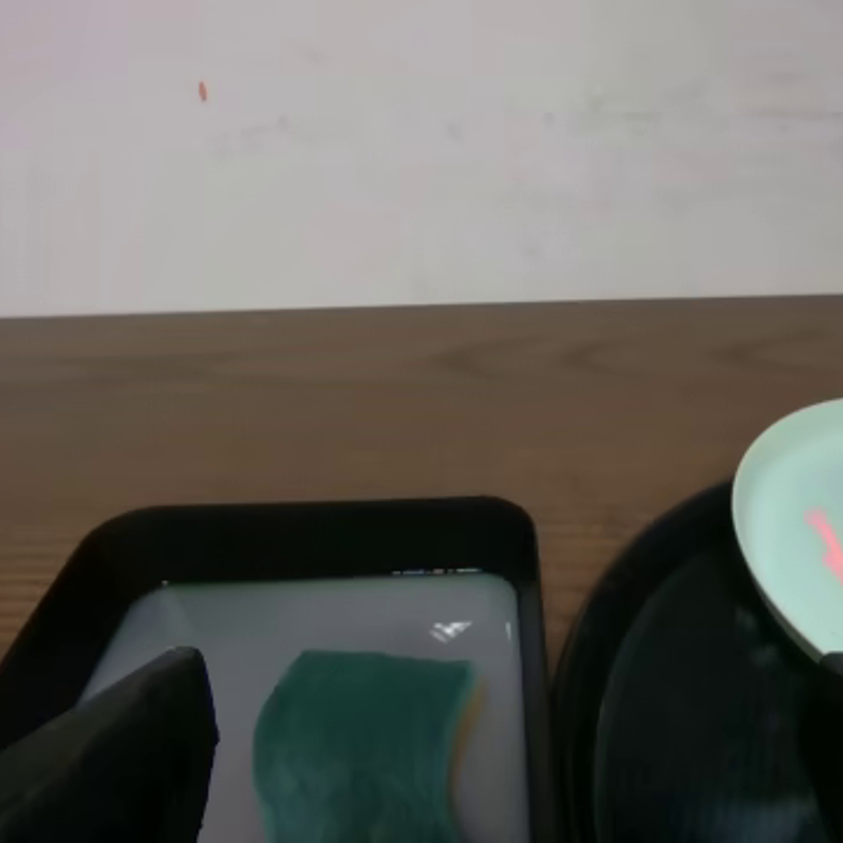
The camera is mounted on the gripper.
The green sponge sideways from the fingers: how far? 1.8 in left
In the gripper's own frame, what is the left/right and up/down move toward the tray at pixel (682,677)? 2.6 in right and 5.6 in down
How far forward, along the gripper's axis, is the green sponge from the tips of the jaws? 4.3 in
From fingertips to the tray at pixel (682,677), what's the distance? 8.4 in
